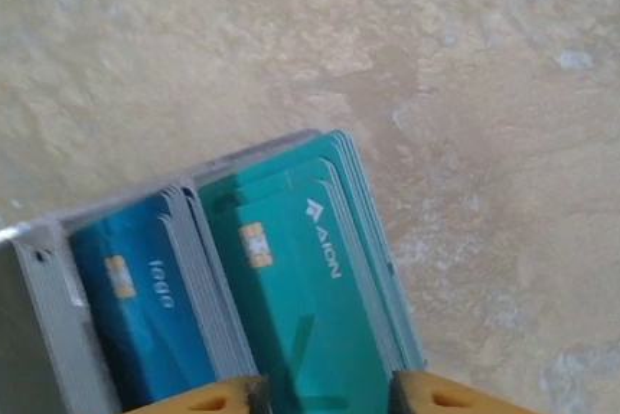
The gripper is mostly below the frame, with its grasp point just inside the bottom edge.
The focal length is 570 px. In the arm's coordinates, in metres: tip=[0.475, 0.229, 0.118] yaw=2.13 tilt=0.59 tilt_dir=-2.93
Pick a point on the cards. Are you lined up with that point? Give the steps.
Cards: at (302, 284)
Spot straight below the gripper: (291, 351)
Error right in the picture ≈ 0.001 m
Error up in the picture ≈ 0.016 m
Picture right, in the arm's axes = (cos(yaw), sin(yaw)) = (cos(2.13), sin(2.13)) = (-0.531, 0.848)
Picture up, in the arm's axes = (-sin(yaw), cos(yaw)) = (-0.848, -0.531)
Move = error right × picture right + error up × picture up = 0.001 × (-0.531, 0.848) + 0.016 × (-0.848, -0.531) = (-0.014, -0.008) m
Goal = tip + move = (0.475, 0.229) + (-0.014, -0.008) = (0.461, 0.221) m
Length of the move = √((-0.014)² + (-0.008)²) = 0.016 m
Lined up (within 0.02 m)? 0.016 < 0.02, so yes
